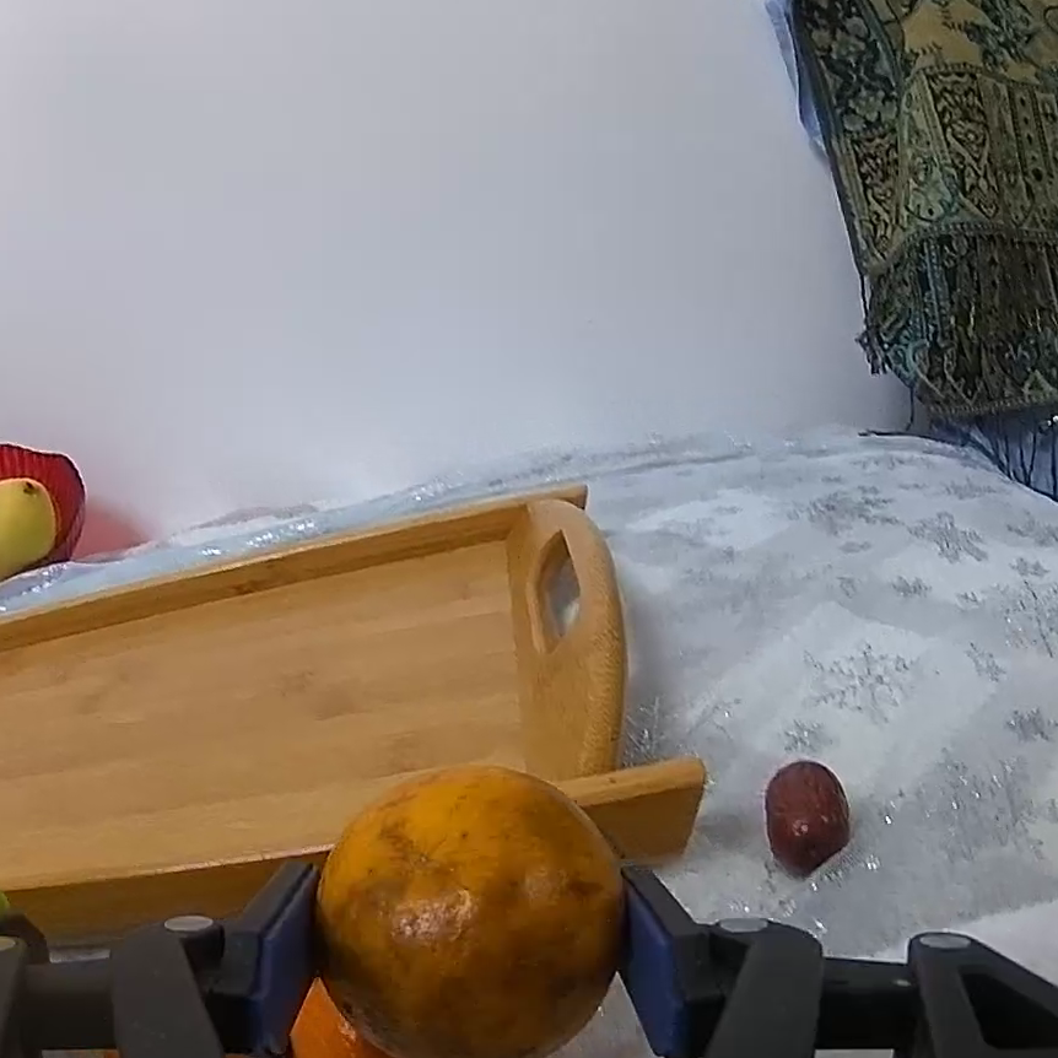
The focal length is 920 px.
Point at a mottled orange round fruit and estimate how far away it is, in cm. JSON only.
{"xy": [468, 905], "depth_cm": 11.8}
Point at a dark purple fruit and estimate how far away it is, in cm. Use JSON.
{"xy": [809, 821], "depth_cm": 20.5}
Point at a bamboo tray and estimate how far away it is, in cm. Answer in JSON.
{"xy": [127, 755], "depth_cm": 31.8}
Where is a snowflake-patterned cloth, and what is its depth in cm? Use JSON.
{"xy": [1041, 711], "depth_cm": 24.1}
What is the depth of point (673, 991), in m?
0.096
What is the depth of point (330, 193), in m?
0.707
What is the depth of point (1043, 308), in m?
0.581
